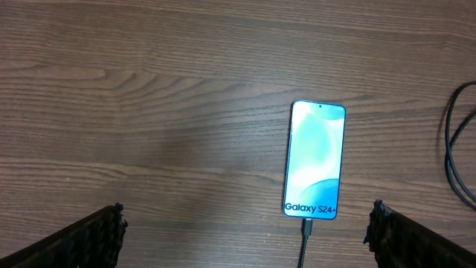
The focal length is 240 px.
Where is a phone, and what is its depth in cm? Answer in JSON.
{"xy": [317, 118], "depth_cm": 32.9}
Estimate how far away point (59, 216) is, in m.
0.306
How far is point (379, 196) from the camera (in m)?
0.342
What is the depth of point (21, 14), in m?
0.311
